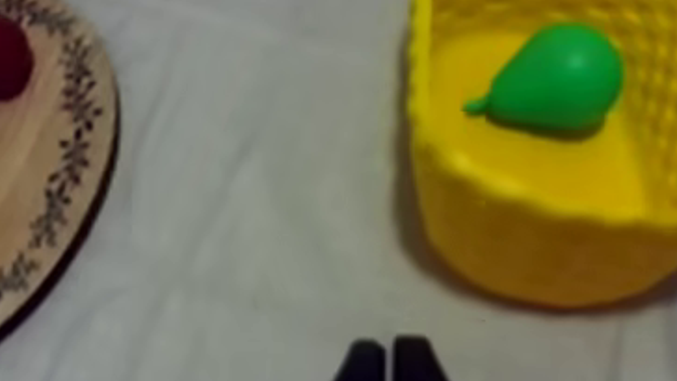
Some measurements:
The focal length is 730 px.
1. Planning a pinch grasp on the green pear: how wide is it? In centimeters, please.
7.1
2. Determine whether the green pear or the yellow basket is closer to the camera.
yellow basket
3. If I drew a straight line from the green pear at column 555, row 91 to the yellow basket at column 568, row 222, how long would it be? In centimeters, please.
14.5
